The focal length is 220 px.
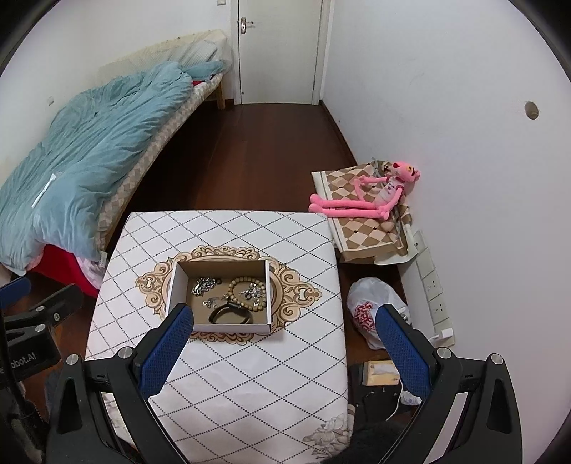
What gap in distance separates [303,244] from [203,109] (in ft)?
7.519

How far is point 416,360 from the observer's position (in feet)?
0.216

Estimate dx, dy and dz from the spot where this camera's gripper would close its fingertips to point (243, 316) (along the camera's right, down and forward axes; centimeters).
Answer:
(-7.7, 10.5, 26.9)

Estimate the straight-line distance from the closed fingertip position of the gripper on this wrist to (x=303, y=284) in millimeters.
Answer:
322

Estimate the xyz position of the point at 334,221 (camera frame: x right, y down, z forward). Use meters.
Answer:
(0.200, -0.083, 0.852)

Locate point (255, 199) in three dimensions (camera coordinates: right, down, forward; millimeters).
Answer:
(-155, -238, 1193)

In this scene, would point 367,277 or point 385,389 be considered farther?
point 367,277

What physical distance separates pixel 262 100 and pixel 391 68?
1729 millimetres

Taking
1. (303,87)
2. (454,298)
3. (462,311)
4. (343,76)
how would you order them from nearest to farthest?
(462,311)
(454,298)
(343,76)
(303,87)

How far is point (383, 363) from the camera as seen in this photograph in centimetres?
63.6

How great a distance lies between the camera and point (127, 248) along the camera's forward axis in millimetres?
470

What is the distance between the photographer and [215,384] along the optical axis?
321 millimetres

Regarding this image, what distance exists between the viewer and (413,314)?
0.730 m

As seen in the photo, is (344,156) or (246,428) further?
(344,156)

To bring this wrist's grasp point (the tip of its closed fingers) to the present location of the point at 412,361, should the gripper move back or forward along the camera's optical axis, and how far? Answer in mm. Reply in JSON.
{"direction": "back", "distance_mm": 61}

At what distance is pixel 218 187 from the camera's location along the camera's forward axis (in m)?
1.238

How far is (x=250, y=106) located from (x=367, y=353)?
2.392m

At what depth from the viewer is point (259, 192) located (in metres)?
1.227

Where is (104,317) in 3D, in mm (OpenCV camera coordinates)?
(-413, 173, 360)

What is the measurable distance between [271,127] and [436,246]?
63.50 inches

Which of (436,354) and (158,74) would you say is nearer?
(436,354)

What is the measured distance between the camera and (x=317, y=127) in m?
1.761

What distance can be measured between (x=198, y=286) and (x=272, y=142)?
4.659ft

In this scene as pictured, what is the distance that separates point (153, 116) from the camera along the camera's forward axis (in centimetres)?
74.1

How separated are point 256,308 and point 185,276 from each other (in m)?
0.160

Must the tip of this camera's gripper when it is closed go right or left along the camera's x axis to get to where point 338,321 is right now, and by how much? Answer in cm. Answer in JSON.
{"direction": "right", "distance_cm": 10.6}

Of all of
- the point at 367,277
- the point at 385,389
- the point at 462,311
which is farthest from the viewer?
the point at 367,277
